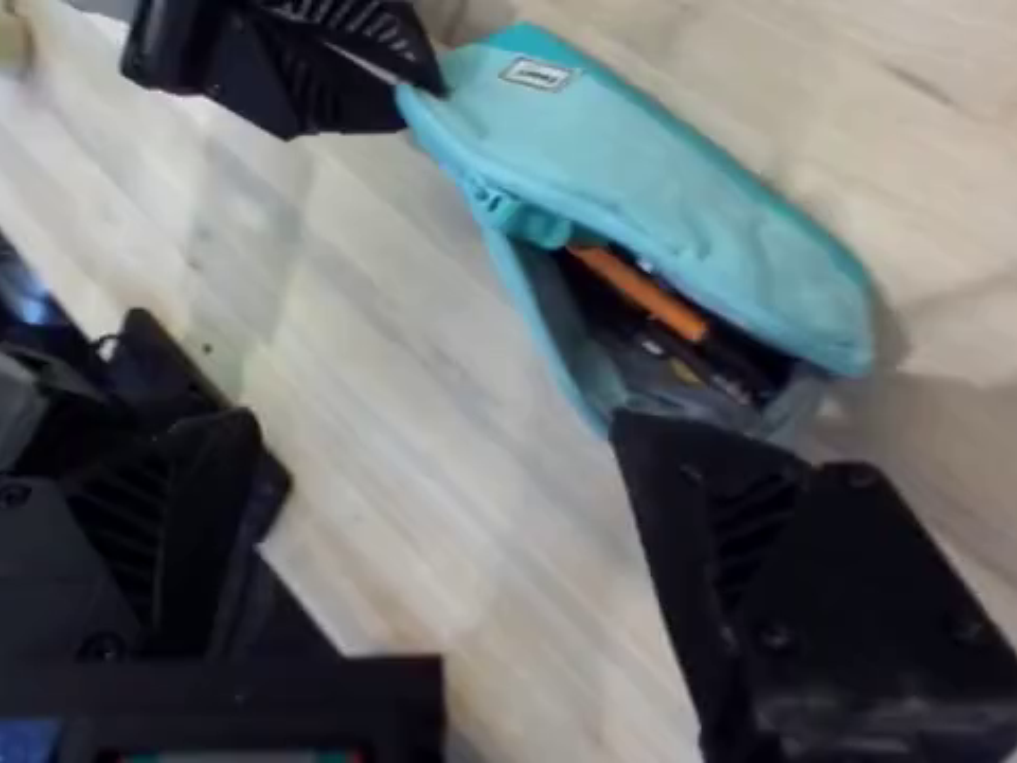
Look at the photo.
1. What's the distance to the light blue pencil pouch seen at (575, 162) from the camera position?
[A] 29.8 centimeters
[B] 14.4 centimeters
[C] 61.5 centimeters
A
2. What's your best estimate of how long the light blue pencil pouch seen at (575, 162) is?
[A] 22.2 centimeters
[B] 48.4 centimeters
A
